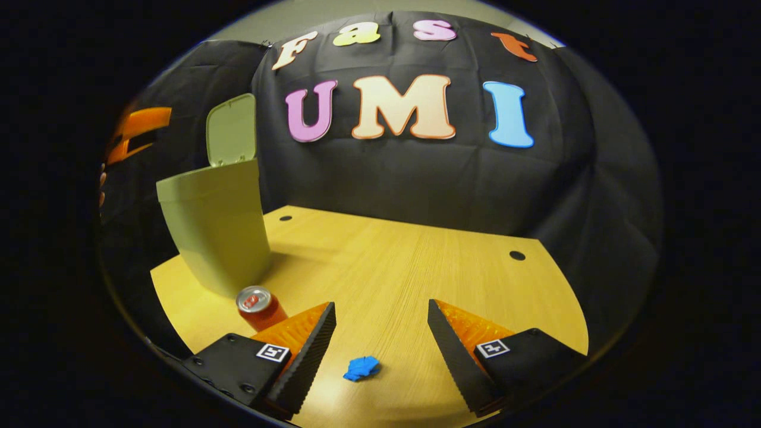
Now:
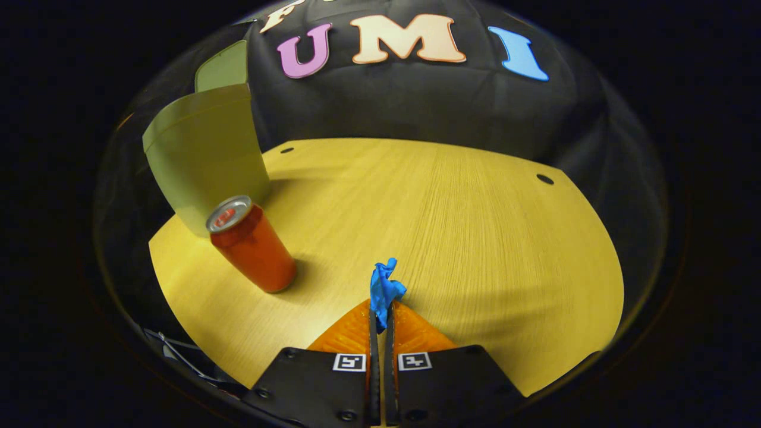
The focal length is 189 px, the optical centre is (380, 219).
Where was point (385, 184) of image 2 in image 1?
[369, 272]
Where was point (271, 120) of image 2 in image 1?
[274, 180]
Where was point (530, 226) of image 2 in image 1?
[489, 308]
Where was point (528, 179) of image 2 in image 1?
[499, 259]
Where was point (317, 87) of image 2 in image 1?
[318, 155]
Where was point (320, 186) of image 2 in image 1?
[316, 268]
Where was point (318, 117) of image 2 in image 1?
[317, 188]
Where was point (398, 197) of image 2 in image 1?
[379, 286]
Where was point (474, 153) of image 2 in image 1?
[453, 233]
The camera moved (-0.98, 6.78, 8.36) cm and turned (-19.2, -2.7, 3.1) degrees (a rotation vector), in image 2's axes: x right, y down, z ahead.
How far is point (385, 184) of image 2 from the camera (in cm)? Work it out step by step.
Same point in image 1: (369, 272)
Lens distortion: too large to triangulate
Depth: about 35.3 cm
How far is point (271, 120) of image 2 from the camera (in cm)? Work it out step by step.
Same point in image 1: (274, 180)
Lens distortion: too large to triangulate
Depth: about 66.1 cm
